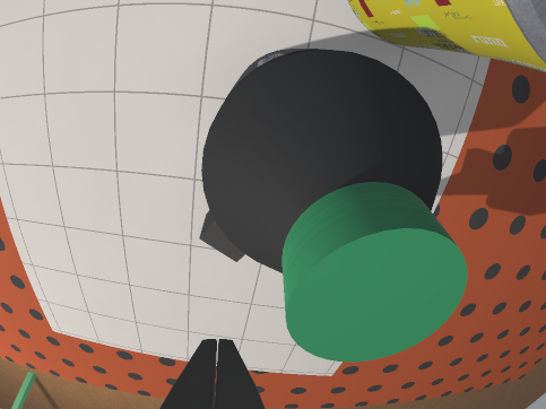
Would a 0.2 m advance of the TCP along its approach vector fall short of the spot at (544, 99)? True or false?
false
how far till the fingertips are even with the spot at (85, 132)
0.102 m
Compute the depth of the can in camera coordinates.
0.052 m
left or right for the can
right
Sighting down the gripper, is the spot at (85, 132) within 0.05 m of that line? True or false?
false
